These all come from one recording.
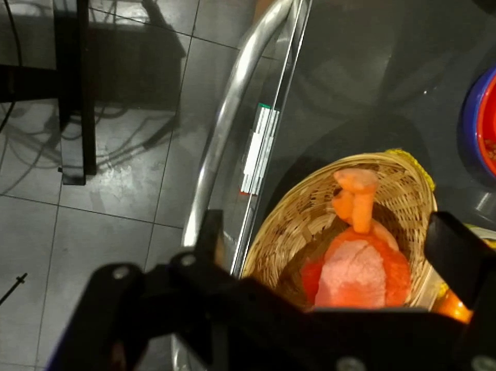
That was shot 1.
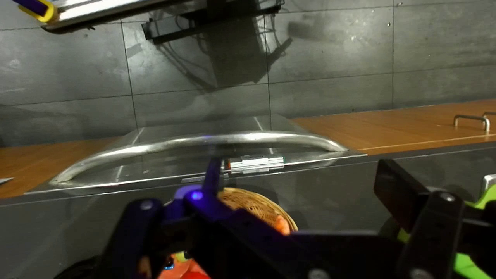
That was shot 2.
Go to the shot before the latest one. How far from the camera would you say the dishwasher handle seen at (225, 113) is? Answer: ~17.3 inches
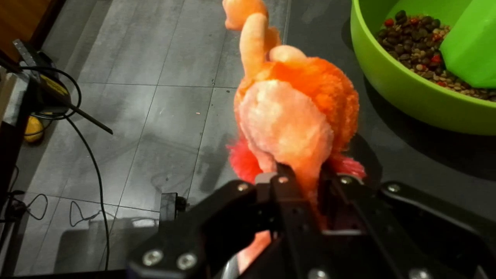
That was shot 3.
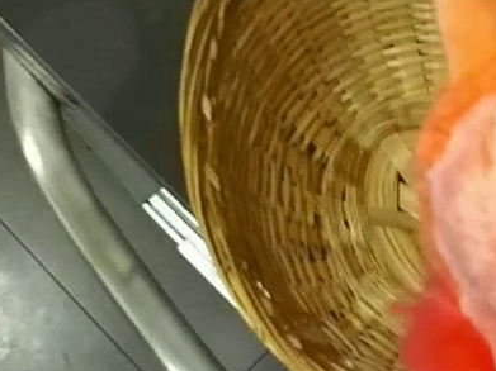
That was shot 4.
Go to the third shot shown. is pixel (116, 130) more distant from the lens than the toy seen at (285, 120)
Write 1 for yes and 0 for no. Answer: 1
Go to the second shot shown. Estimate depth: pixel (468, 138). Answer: ~26.4 inches
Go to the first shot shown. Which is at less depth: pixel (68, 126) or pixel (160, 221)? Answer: pixel (68, 126)
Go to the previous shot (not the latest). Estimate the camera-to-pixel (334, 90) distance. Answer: ~5.7 inches
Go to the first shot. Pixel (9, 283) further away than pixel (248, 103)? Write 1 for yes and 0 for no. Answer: 1
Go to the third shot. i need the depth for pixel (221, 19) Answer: ~61.0 inches
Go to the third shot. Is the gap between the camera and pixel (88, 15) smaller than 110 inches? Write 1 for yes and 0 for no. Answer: 1
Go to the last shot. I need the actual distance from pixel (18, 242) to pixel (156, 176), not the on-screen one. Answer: ~41.9 inches
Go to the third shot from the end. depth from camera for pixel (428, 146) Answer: ~24.3 inches
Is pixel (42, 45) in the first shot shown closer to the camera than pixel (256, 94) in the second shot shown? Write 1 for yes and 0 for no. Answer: 1
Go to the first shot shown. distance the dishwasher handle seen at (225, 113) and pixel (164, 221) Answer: ~37.6 inches
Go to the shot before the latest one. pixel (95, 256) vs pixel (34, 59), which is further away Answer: pixel (95, 256)
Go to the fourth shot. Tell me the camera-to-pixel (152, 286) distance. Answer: ~19.1 inches
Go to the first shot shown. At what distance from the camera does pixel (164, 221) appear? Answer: ~52.4 inches
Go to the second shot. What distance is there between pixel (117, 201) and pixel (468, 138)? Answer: ~30.2 inches
